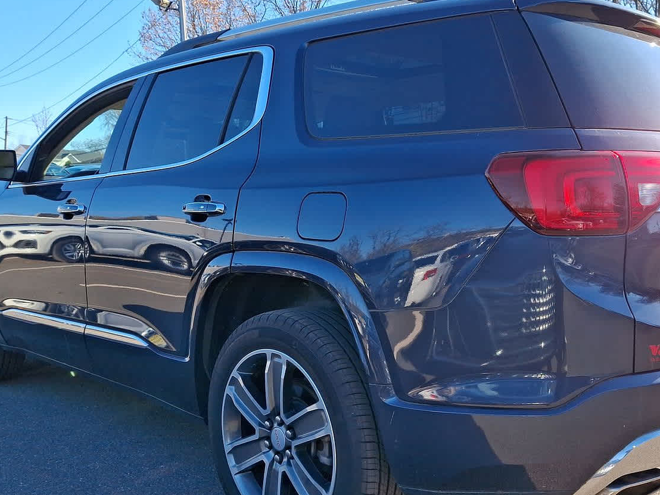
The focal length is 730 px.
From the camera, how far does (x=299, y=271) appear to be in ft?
8.05

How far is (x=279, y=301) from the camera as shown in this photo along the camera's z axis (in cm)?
285

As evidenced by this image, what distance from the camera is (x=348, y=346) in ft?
7.80

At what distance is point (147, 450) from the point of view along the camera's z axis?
3683 millimetres

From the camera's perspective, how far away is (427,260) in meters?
2.08

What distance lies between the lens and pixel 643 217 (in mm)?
1970

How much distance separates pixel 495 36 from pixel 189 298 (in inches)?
61.0

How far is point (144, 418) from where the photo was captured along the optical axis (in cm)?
417

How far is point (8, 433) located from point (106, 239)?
135cm

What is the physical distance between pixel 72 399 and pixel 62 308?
3.28 feet

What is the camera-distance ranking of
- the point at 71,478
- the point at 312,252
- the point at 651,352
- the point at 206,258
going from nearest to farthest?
1. the point at 651,352
2. the point at 312,252
3. the point at 206,258
4. the point at 71,478

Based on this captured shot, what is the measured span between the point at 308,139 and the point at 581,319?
119 cm

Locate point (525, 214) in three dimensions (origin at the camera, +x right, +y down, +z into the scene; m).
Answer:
(0.54, -0.09, 1.97)

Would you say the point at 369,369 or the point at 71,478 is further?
the point at 71,478

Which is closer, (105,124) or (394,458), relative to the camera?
(394,458)

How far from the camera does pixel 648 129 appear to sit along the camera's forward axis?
2169mm

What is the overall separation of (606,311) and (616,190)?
34cm

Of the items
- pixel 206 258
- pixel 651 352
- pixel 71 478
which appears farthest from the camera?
pixel 71 478

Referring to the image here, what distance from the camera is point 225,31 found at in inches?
141

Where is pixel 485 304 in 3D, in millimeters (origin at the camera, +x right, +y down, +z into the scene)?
(432, 158, 1997)

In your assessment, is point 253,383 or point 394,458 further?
point 253,383

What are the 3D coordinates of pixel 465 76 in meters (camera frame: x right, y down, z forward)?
(0.43, -0.54, 2.26)

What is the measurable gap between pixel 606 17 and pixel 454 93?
66 centimetres
